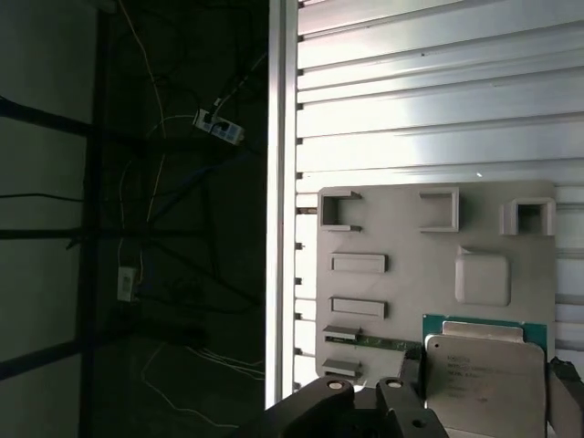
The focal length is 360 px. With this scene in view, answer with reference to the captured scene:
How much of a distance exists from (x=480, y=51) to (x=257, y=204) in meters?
1.009

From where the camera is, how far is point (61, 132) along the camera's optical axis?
143.8cm

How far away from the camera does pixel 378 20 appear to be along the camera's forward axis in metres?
0.360

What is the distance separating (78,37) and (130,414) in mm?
1571

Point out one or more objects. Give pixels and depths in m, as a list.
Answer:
- cpu [484, 378]: 0.151 m
- grey tray [401, 247]: 0.341 m

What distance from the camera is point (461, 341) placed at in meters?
0.157

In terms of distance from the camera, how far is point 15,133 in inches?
49.91

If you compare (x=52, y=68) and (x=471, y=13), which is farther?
(x=52, y=68)

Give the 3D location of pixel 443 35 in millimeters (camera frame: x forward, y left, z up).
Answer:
(338, -145, 180)

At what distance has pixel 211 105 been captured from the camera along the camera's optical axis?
1.363 m

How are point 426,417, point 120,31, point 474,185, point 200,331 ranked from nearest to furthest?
point 426,417 → point 474,185 → point 200,331 → point 120,31

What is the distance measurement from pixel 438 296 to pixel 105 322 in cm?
155.9

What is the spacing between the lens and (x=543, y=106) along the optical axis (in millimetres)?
307

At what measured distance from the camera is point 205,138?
54.24 inches

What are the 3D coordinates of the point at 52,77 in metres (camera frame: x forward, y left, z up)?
(1.377, 0.916, 0.573)

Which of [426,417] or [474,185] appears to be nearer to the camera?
[426,417]

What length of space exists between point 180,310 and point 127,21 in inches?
48.74

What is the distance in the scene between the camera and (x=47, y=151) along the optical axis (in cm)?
139.6
